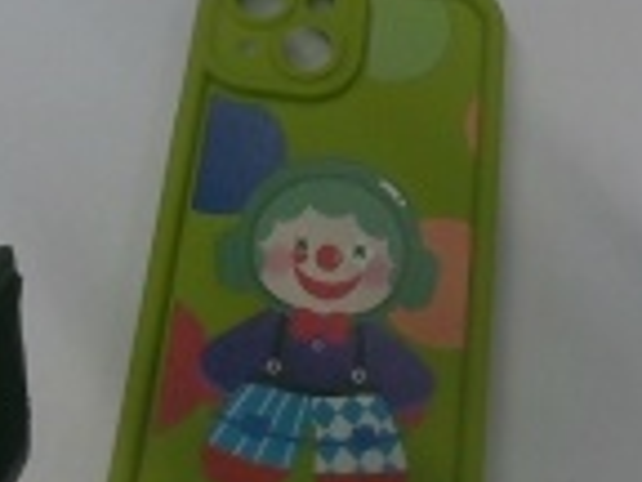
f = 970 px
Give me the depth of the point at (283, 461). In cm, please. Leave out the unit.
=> 19.7
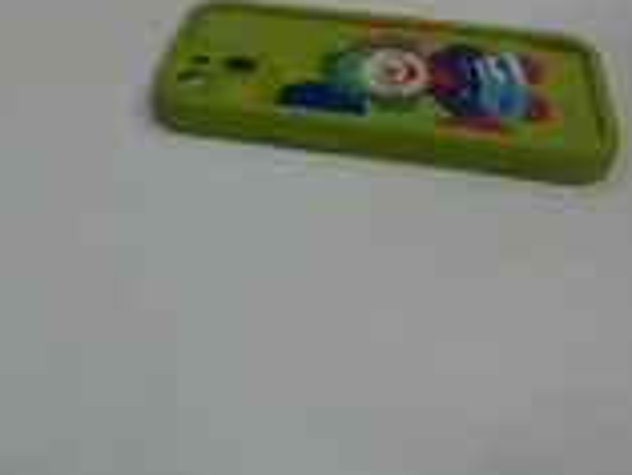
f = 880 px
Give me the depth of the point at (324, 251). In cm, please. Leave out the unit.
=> 25.3
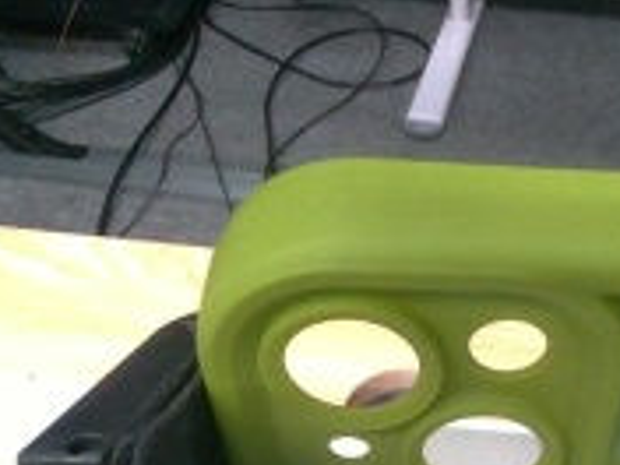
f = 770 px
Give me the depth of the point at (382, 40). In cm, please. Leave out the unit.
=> 164.3
